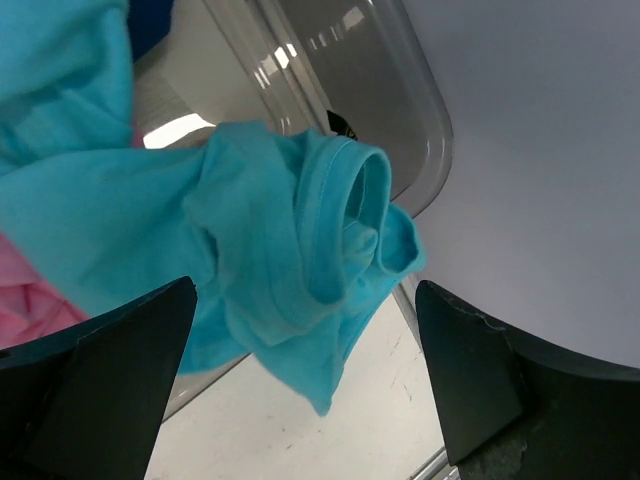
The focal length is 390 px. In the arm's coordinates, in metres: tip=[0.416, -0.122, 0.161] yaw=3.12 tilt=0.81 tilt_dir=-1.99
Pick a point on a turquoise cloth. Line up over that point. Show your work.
Turquoise cloth: pixel (283, 229)
Going straight down, the gripper lands at: (278, 271)
Error right in the picture: about 0.004 m
Error up in the picture: about 0.019 m
Picture right, in the arm's axes = (cos(yaw), sin(yaw)) = (cos(3.12), sin(3.12)) = (-1.000, 0.022)
Picture up, in the arm's axes = (-sin(yaw), cos(yaw)) = (-0.022, -1.000)
Move = error right * picture right + error up * picture up = 0.004 * (-1.000, 0.022) + 0.019 * (-0.022, -1.000) = (-0.004, -0.019) m
New position = tip + move = (0.416, -0.122) + (-0.004, -0.019) = (0.412, -0.141) m
Length of the move = sqrt((-0.004)^2 + (-0.019)^2) = 0.019 m
Lined up already (within 0.02 m)? 0.019 < 0.02, so yes
